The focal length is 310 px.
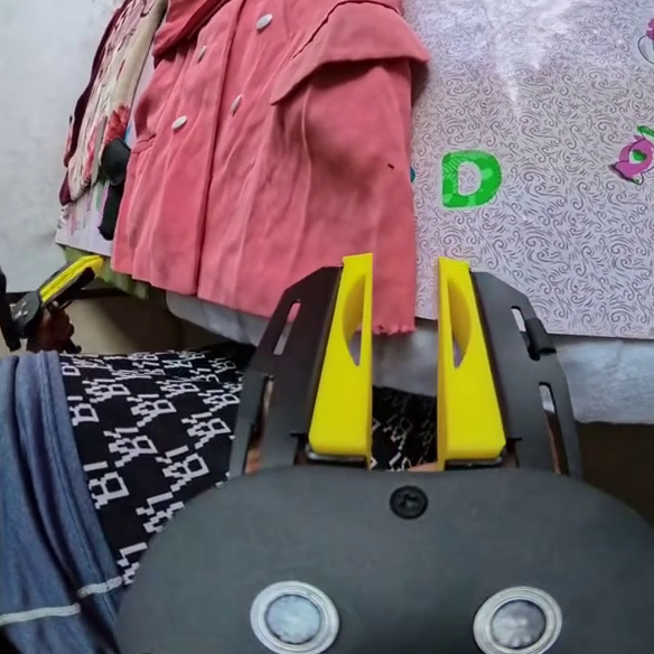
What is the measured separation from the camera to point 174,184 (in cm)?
40.3

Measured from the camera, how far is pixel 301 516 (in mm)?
52

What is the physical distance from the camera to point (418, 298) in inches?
9.09

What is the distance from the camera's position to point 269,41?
0.30 m

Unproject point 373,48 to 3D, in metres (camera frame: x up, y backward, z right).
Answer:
(0.220, -0.185, 0.026)

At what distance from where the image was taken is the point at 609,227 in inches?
5.54

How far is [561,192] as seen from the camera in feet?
0.51

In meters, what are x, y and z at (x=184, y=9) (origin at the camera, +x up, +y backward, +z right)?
(0.642, -0.429, -0.373)

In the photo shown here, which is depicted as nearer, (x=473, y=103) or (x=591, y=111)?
(x=591, y=111)

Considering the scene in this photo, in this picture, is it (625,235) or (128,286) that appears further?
(128,286)

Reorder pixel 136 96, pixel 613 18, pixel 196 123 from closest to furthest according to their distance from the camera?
1. pixel 613 18
2. pixel 196 123
3. pixel 136 96

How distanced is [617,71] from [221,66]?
1.569 ft

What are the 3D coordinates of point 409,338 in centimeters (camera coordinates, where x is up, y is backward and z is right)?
(-1.0, -24.5, 6.4)

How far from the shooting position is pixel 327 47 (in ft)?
0.62

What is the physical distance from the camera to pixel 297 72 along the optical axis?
0.22 meters

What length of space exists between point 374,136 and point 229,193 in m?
0.21

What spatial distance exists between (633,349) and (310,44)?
36.2cm

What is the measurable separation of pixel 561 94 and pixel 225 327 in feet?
1.44

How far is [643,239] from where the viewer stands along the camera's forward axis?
0.13 meters

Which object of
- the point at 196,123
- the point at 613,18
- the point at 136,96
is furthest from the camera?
the point at 136,96

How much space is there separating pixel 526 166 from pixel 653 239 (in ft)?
0.34

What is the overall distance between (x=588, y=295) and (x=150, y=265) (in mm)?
558

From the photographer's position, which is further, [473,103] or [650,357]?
[473,103]
